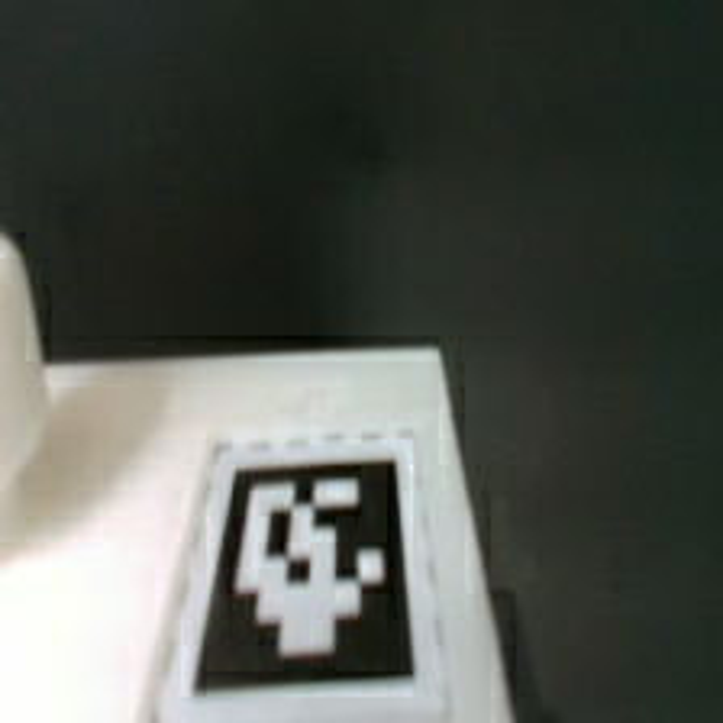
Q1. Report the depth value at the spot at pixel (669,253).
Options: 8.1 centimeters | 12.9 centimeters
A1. 12.9 centimeters

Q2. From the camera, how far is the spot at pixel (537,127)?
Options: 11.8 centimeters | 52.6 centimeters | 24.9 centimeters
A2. 11.8 centimeters

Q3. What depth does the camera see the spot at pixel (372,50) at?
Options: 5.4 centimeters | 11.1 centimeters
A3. 11.1 centimeters

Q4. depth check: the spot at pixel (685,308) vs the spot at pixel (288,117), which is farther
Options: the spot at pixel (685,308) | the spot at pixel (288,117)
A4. the spot at pixel (685,308)

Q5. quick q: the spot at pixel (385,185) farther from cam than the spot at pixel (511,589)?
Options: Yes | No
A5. No

